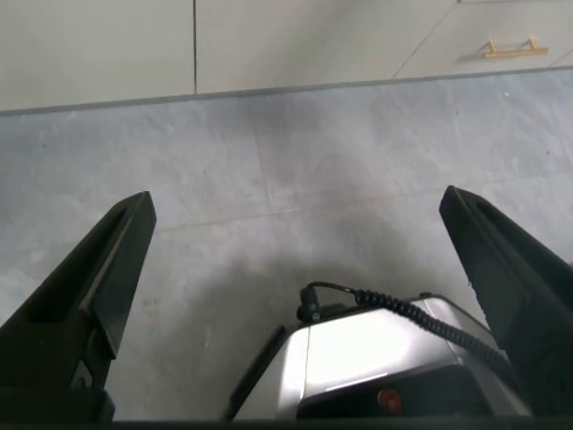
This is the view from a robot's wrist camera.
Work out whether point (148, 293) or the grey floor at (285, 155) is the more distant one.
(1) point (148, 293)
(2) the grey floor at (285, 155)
2
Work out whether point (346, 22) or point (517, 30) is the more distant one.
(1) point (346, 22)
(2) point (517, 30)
2
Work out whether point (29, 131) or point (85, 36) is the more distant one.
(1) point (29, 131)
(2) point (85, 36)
1
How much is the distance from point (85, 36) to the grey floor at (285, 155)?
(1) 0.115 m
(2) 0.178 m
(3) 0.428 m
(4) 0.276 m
3
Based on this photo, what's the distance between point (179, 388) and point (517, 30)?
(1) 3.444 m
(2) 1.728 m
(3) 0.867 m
3
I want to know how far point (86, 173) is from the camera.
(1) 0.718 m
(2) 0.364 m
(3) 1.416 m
1
